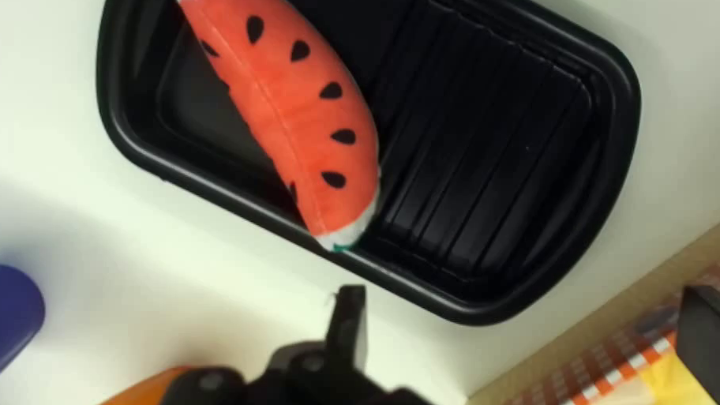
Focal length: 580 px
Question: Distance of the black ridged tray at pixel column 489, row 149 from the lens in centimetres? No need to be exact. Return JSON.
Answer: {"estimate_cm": 30}

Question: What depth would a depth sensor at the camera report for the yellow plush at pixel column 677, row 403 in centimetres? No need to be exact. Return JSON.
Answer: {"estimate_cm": 25}

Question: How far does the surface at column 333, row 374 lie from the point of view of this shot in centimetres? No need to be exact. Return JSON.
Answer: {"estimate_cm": 11}

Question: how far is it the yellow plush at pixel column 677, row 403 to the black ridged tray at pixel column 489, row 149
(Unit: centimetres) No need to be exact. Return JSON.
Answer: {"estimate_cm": 15}

